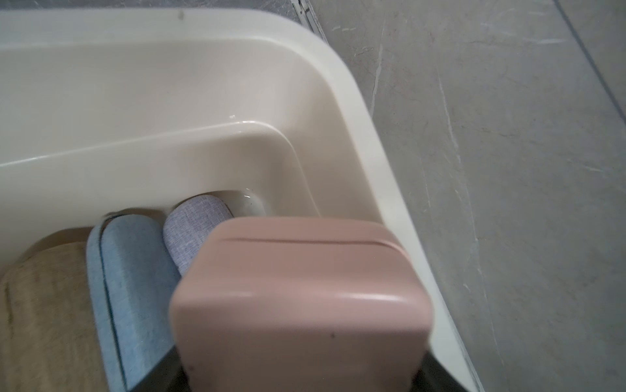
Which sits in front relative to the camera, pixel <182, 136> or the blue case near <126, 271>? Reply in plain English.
Looking at pixel <182, 136> and the blue case near <126, 271>, the camera sits closer to pixel <182, 136>.
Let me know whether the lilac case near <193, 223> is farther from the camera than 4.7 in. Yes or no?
Yes.
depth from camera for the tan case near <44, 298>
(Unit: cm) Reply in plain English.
The tan case near <44, 298> sits 13.3 cm from the camera.
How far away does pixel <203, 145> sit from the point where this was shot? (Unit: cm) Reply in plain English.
The depth of pixel <203, 145> is 11.4 cm.
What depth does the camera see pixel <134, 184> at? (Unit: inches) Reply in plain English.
The range from the camera to pixel <134, 184> is 5.1 in.
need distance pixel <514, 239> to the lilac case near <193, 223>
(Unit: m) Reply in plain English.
The real-world distance between pixel <514, 239> and the lilac case near <193, 223> is approximately 0.313 m.
